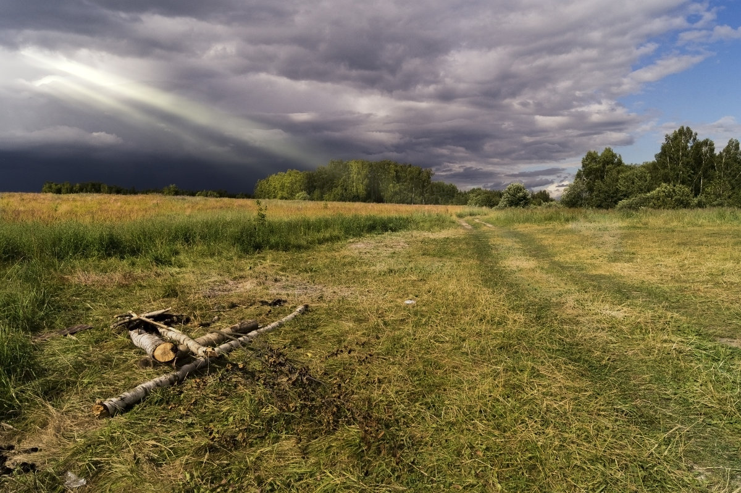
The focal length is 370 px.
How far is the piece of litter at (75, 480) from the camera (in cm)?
253.3
